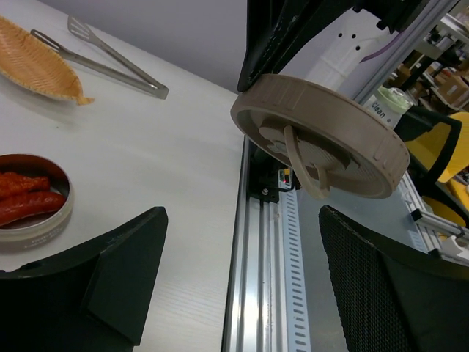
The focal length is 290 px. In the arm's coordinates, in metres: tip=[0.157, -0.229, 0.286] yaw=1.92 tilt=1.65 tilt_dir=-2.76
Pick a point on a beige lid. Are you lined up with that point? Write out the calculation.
Beige lid: at (283, 111)
Where the gripper would land, going straight down: (144, 345)
Gap right in the image ≈ 0.003 m
Gap up in the image ≈ 0.033 m
Image right, in the arm's axes = (cos(yaw), sin(yaw)) = (cos(1.92), sin(1.92)) = (-0.342, 0.940)
Image up, in the arm's axes = (-sin(yaw), cos(yaw)) = (-0.940, -0.342)
Move = gap right * image right + gap up * image up = 0.003 * (-0.342, 0.940) + 0.033 * (-0.940, -0.342) = (-0.032, -0.008) m
Target = tip + move = (0.157, -0.229) + (-0.032, -0.008) = (0.125, -0.237) m
Distance to move = sqrt((-0.032)^2 + (-0.008)^2) = 0.033 m
Lined up (within 0.02 m)? 0.033 >= 0.02, so no
